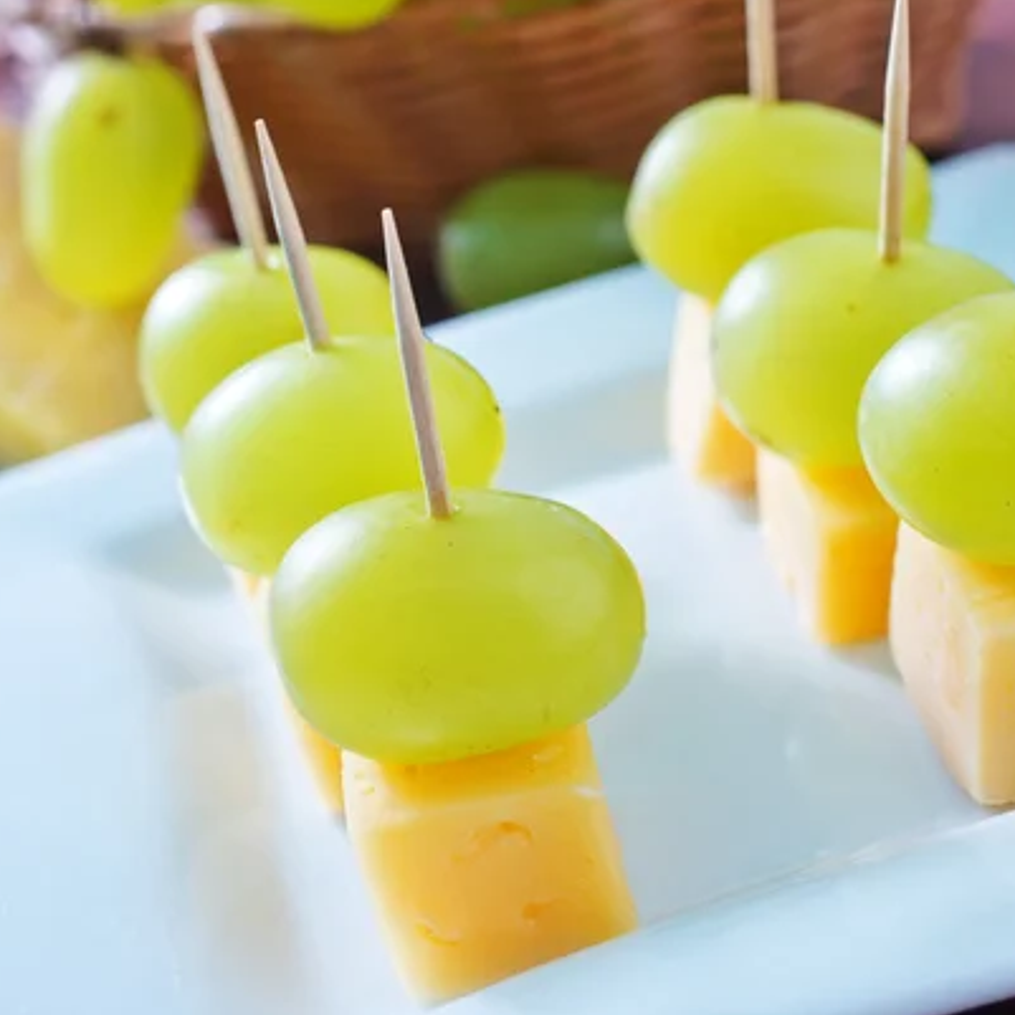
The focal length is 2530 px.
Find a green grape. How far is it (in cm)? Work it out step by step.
Position in the image: (454, 623)
Endpoints: (274, 639), (644, 611)
Span in the image = √((644 - 274)² + (639 - 611)²) = 371 px
Physical span ≈ 2.6 cm
Distance = focal length · physical span / span in the image = 2530 · 2.6 / 371 = 17.7 cm
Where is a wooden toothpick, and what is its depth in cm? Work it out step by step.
Position in the image: (416, 375)
Endpoints: (386, 208), (441, 517)
Span in the image = √((441 - 386)² + (517 - 208)²) = 314 px
Physical span ≈ 2.2 cm
Distance = focal length · physical span / span in the image = 2530 · 2.2 / 314 = 17.7 cm
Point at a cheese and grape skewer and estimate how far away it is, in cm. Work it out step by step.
Position in the image: (461, 707)
Endpoints: (386, 213), (507, 973)
Span in the image = √((507 - 386)² + (973 - 213)²) = 770 px
Physical span ≈ 5.5 cm
Distance = focal length · physical span / span in the image = 2530 · 5.5 / 770 = 18.1 cm
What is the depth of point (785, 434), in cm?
20.6
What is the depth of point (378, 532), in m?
0.181
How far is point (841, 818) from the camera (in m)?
0.199
